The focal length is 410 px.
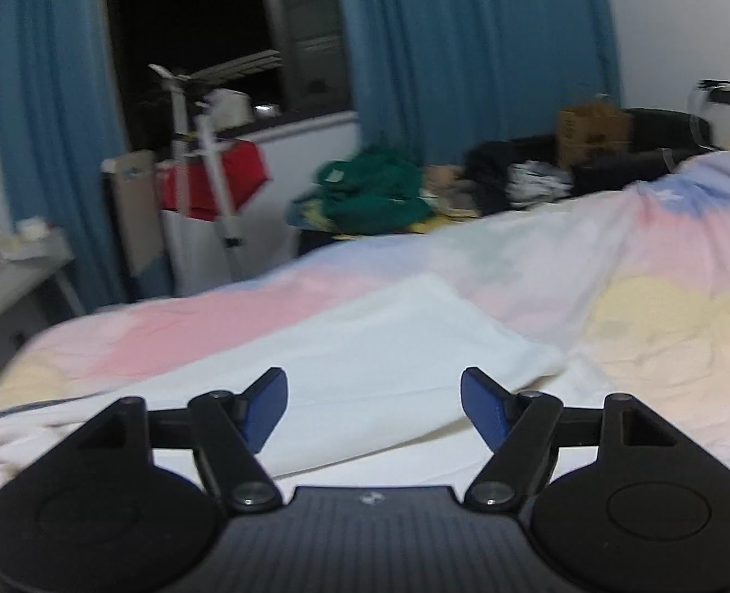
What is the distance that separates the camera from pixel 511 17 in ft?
4.582

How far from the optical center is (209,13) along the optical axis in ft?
5.516

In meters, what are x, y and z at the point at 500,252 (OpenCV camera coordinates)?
(0.184, -0.060, 0.534)

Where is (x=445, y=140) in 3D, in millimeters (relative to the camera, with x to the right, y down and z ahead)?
(344, -670, 1639)

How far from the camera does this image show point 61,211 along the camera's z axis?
1749 mm

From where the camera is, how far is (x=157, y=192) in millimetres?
1357

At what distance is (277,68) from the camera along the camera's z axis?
180.8 cm

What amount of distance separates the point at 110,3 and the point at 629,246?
2.752 metres

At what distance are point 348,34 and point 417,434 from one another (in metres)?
1.616

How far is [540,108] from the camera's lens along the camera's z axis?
1.590 metres

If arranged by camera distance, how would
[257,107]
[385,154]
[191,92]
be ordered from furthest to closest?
[257,107], [385,154], [191,92]

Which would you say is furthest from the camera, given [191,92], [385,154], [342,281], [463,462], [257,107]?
[257,107]

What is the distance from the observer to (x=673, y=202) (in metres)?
0.521

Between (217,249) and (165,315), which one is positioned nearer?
(165,315)

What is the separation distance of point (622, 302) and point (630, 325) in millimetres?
42

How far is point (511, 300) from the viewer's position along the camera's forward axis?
0.445m

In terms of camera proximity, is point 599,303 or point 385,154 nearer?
point 599,303

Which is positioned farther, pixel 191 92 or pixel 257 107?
pixel 257 107

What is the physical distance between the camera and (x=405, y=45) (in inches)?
57.31

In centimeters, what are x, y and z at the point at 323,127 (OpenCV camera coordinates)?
(-19.2, -76.1, 172.8)

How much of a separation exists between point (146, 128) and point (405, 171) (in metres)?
1.677

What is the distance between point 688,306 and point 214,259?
5.671 feet

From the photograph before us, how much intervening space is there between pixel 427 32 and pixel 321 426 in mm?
1659
